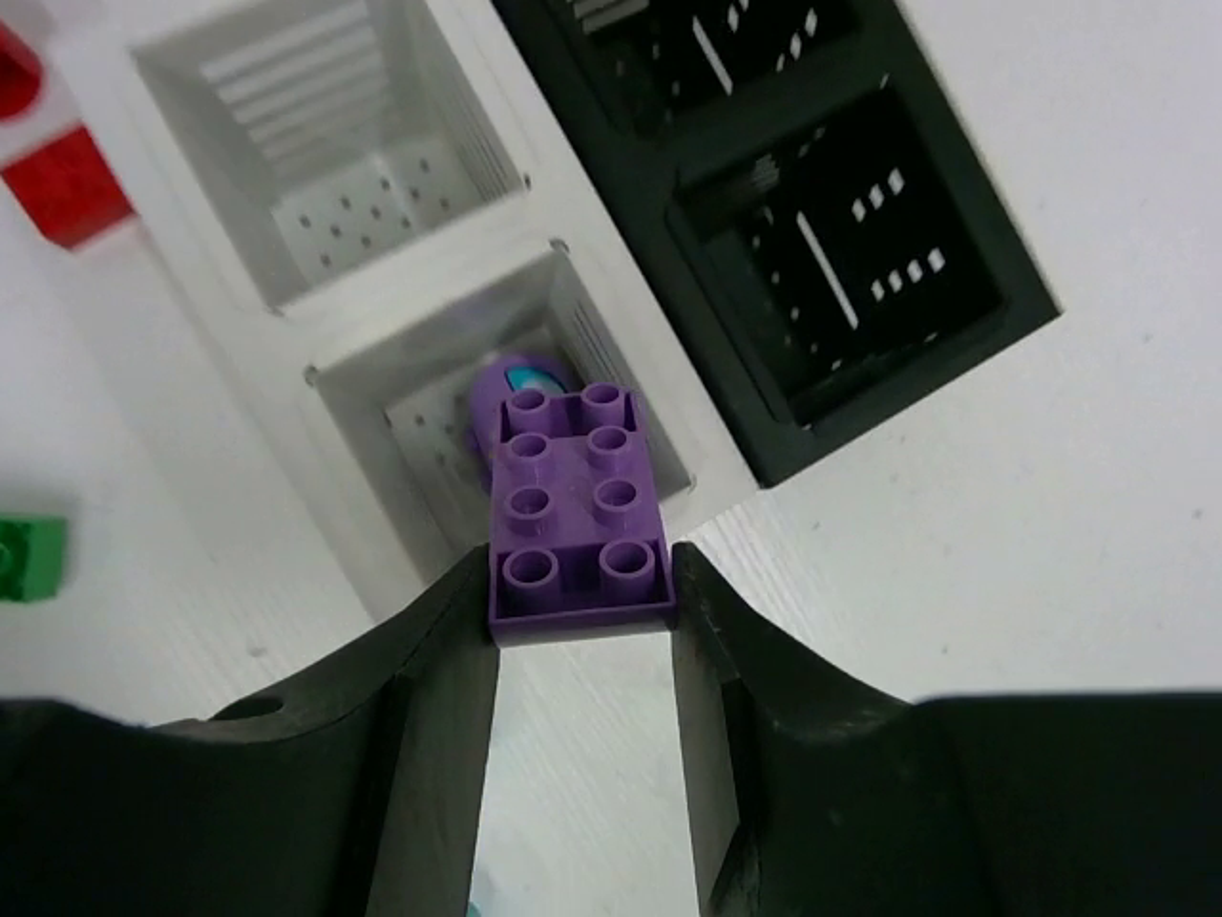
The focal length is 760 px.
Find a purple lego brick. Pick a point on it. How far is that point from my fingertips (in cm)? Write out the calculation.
Where the fingertips would meet: at (588, 561), depth ≈ 14.9 cm
Purple lego brick: at (579, 558), depth ≈ 13.1 cm
Forward = object depth - fingertip depth = 13.1 - 14.9 = -1.8 cm
Right of the fingertips ≈ -0.1 cm
Down from the fingertips ≈ -0.3 cm
Total distance = √(forward² + right² + down²) = √((-1.8)² + (-0.1)² + (-0.3)²) = 1.8 cm
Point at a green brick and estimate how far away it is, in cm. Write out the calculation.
Location: (31, 539)
Edges: (33, 516), (33, 600)
Apparent size = 600 - 516 = 84 px
Real size ≈ 3.2 cm
Depth = focal length × real size / apparent size = 760 × 3.2 / 84 = 29.0 cm
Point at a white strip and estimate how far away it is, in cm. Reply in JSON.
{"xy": [804, 228], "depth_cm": 30.2}
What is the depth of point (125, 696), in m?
0.302
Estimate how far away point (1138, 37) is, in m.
0.380
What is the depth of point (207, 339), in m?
0.311
